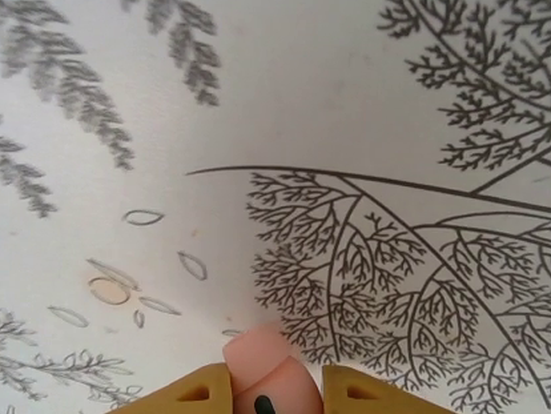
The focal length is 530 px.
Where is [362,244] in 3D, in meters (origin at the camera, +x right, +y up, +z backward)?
(0.013, -0.006, -0.080)

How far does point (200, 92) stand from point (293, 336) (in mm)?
50

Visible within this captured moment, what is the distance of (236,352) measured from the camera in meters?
0.092

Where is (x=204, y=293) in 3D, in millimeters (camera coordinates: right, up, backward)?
(-13, -15, -93)

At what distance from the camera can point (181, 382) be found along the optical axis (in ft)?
0.276

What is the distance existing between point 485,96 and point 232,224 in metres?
0.040

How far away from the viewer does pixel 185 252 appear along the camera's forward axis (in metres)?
0.087

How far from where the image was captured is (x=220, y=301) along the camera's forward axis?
9.4cm

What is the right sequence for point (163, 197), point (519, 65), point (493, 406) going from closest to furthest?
point (519, 65)
point (163, 197)
point (493, 406)

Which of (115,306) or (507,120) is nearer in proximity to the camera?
(507,120)

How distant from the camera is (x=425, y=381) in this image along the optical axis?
9.9cm

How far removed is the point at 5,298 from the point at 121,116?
5.5 centimetres

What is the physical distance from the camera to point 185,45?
0.209 feet

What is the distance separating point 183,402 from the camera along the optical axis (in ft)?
0.253

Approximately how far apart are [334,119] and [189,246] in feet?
0.111

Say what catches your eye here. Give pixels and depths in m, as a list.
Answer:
- white cloth (382, 88): 0.063 m

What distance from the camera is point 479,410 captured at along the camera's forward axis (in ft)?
0.336

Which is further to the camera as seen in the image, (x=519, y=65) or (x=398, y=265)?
(x=398, y=265)
